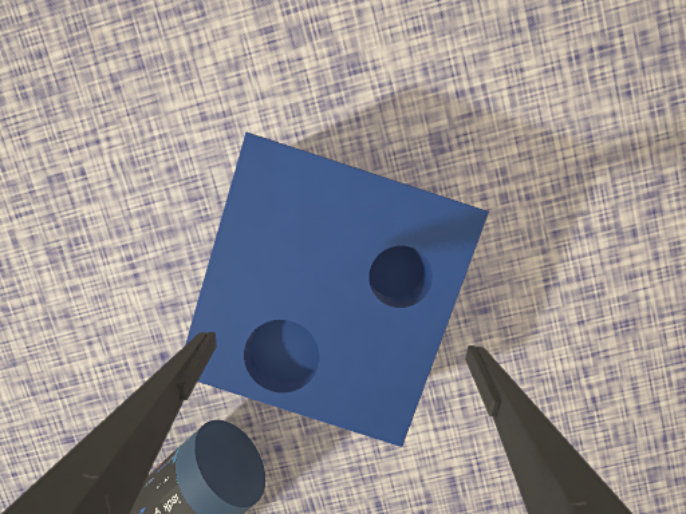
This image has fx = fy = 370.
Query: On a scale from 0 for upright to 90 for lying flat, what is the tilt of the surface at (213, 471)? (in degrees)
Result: 0
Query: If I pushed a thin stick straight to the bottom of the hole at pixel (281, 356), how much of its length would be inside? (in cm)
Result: 1
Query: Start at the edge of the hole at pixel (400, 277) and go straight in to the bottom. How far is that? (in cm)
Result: 2
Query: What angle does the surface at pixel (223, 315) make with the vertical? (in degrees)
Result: 90
